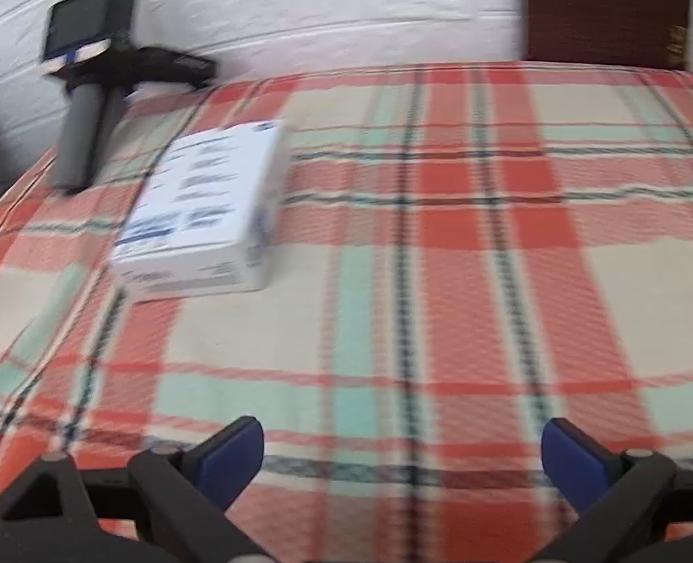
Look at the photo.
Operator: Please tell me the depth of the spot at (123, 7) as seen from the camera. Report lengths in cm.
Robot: About 35.0 centimeters
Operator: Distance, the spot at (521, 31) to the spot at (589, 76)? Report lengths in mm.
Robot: About 85 millimeters
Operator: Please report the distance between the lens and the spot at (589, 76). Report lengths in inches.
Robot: About 14.7 inches
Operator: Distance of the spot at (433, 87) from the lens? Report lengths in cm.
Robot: About 38.3 centimeters
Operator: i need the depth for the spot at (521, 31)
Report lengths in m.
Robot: About 0.415 meters
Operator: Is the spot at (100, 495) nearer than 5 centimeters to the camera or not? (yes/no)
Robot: No
